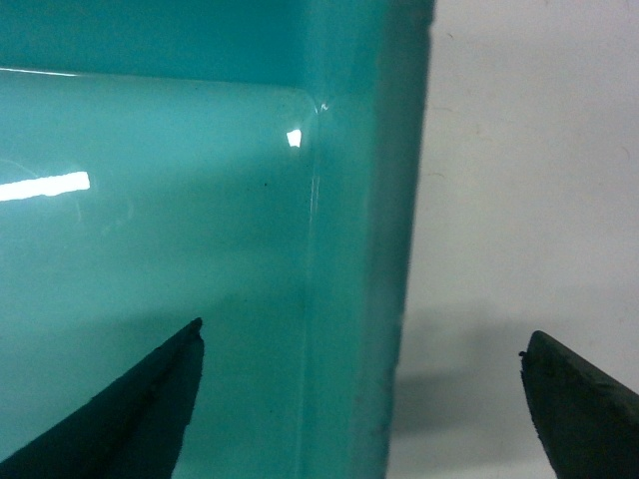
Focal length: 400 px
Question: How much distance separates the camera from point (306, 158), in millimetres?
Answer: Roughly 132 mm from the viewpoint.

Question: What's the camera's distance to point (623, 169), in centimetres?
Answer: It's about 13.9 cm away.

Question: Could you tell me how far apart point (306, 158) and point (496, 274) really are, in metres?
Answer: Best guess: 0.078 m.

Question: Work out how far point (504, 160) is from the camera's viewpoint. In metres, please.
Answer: Its depth is about 0.136 m.

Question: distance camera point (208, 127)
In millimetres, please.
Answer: Roughly 125 mm from the viewpoint.

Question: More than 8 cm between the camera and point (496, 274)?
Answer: Yes

